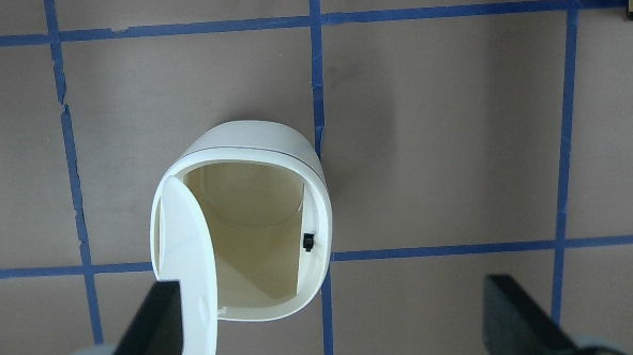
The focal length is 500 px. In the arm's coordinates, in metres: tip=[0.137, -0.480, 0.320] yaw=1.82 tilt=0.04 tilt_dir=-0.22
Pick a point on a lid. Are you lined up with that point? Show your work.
Lid: pixel (181, 250)
Spot straight below the gripper: (312, 126)
Offset right in the image ≈ -0.087 m
Offset up in the image ≈ -0.051 m
Image right, in the arm's axes = (cos(yaw), sin(yaw)) = (cos(1.82), sin(1.82)) = (-0.247, 0.969)
Image up, in the arm's axes = (-sin(yaw), cos(yaw)) = (-0.969, -0.247)
Move = offset right × image right + offset up × image up = -0.087 × (-0.247, 0.969) + (-0.051) × (-0.969, -0.247) = (0.071, -0.072) m
Target = tip + move = (0.137, -0.480) + (0.071, -0.072) = (0.208, -0.552) m
Distance to move = √(0.071² + (-0.072)²) = 0.101 m
Lined up (within 0.02 m)? 0.101 ≥ 0.02, so no
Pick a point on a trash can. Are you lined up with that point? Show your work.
Trash can: pixel (241, 227)
Spot straight below the gripper: (312, 126)
Offset right in the image ≈ -0.071 m
Offset up in the image ≈ -0.101 m
Image right, in the arm's axes = (cos(yaw), sin(yaw)) = (cos(1.82), sin(1.82)) = (-0.247, 0.969)
Image up, in the arm's axes = (-sin(yaw), cos(yaw)) = (-0.969, -0.247)
Move = offset right × image right + offset up × image up = -0.071 × (-0.247, 0.969) + (-0.101) × (-0.969, -0.247) = (0.115, -0.044) m
Target = tip + move = (0.137, -0.480) + (0.115, -0.044) = (0.252, -0.524) m
Distance to move = √(0.115² + (-0.044)²) = 0.123 m
Lined up (within 0.02 m)? 0.123 ≥ 0.02, so no
